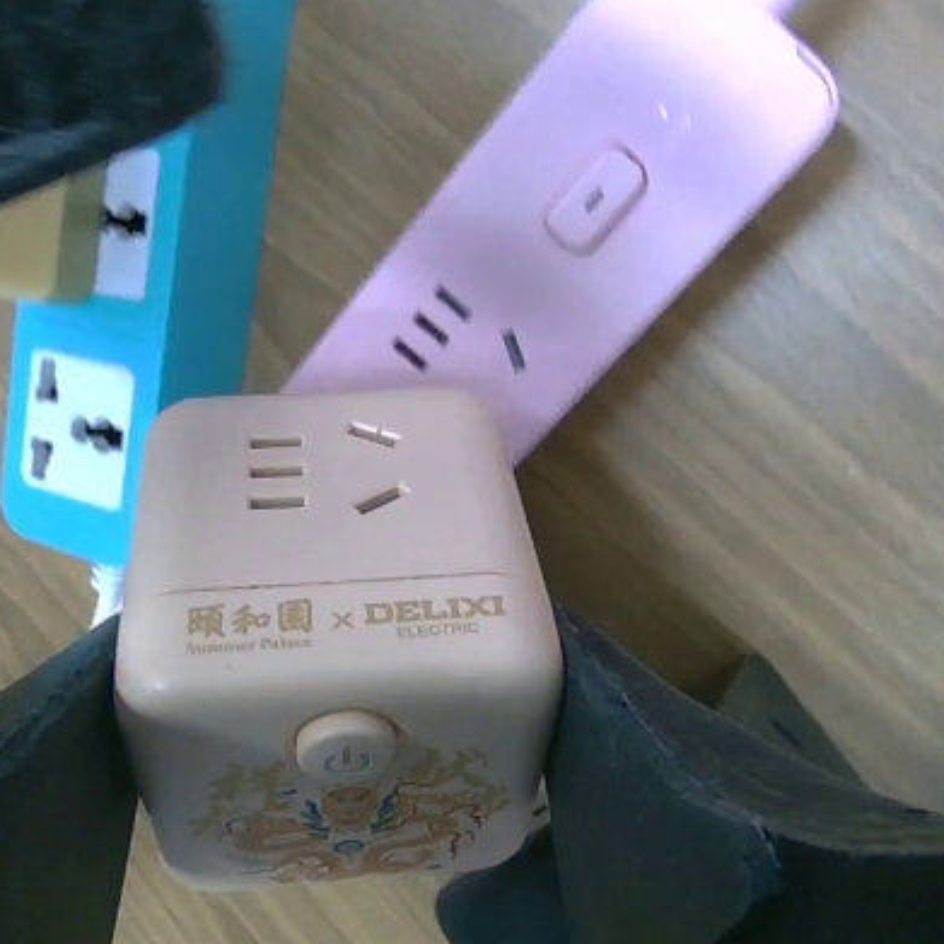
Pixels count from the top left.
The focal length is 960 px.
Fingers open to 10 cm. Is the plug block at (341, 621) narrow enough for them? True or false?
=> True.
Move the blue power strip, not the camera: which way, horizontally, gets it centred in the image?
=> Right.
If the robot picked up the blue power strip and carried it over to the plug block at (341, 621), would it move up or down in the image?
=> Down.
